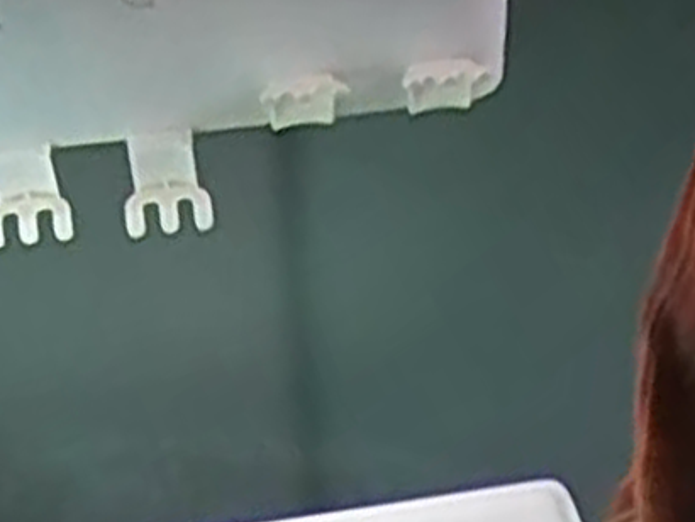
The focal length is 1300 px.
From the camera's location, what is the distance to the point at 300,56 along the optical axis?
572mm

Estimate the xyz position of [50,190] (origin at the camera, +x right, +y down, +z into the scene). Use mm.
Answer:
(-137, -32, 606)

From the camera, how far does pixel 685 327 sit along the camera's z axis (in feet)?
1.233

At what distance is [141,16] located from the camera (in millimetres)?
557

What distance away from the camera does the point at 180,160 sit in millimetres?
604

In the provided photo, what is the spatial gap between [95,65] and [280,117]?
8.3 centimetres

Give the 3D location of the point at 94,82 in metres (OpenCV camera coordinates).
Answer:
(-0.110, -0.077, 0.571)

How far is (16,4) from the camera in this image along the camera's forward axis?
0.547m

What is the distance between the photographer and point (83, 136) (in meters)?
0.592

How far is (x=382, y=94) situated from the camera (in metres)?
0.594

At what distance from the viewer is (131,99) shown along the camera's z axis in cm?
57.7

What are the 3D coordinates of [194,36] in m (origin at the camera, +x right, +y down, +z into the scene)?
(-0.065, -0.095, 0.562)

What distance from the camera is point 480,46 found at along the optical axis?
60.0cm
